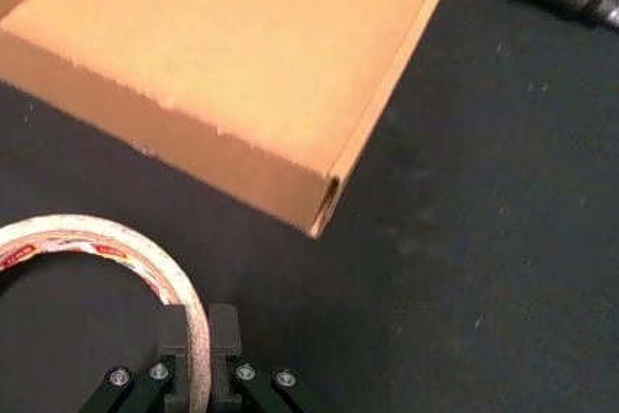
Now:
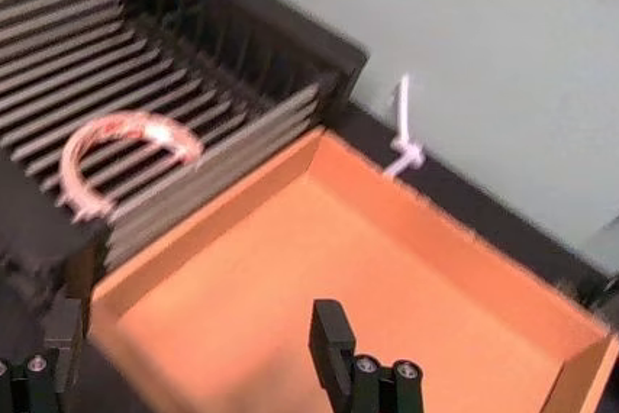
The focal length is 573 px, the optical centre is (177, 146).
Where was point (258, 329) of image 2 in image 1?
[130, 11]
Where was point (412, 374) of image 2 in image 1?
on the gripper
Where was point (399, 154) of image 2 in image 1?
out of view
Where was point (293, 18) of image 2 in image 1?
out of view
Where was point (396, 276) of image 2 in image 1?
out of view
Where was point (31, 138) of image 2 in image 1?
out of view
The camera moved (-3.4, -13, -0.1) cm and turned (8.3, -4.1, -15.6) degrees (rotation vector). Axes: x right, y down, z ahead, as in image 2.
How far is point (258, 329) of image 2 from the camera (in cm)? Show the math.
Same point in image 1: (130, 11)
Lens distortion: small
Without the rotation = (130, 11) rotated by (-8.3, 4.1, 15.6) degrees = (197, 94)
Disparity in y = 94 - 329 = -235 px
Pixels from centre = 94 - 146 = -52 px
Depth = (focal length * move down - pixels from centre * move ahead) / disparity = (573 * (-13) - (-52) * (-0.1)) / (-235) = (-7449 - 5.2) / (-235) = -7454.2 / (-235) = 31.7 cm
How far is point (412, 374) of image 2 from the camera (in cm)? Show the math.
Same point in image 1: it moves with the camera, so can't triangulate
Depth ~ 15.1 cm
